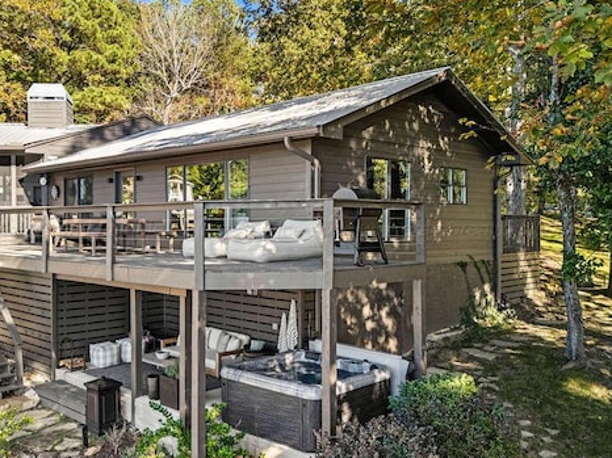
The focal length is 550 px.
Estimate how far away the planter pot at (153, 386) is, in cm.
807.0
